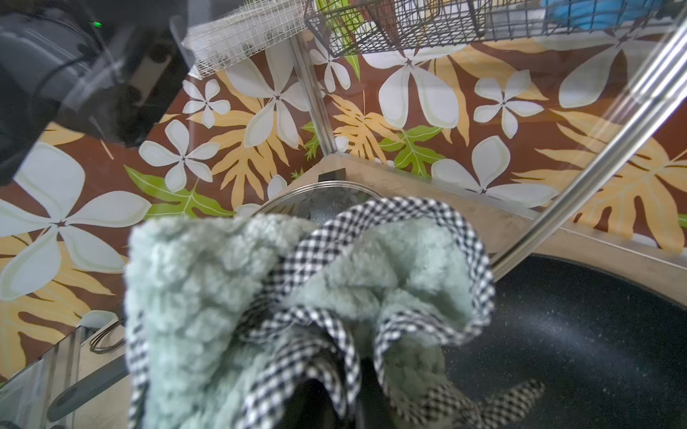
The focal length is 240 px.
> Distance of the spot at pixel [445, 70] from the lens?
40.9 cm
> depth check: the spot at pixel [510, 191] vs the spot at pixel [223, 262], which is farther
the spot at pixel [510, 191]
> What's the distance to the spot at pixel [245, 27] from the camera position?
40.2 cm
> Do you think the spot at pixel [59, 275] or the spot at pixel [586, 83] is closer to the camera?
the spot at pixel [586, 83]
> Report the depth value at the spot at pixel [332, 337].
6.4 cm
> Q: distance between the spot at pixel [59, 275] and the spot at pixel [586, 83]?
90.6 cm
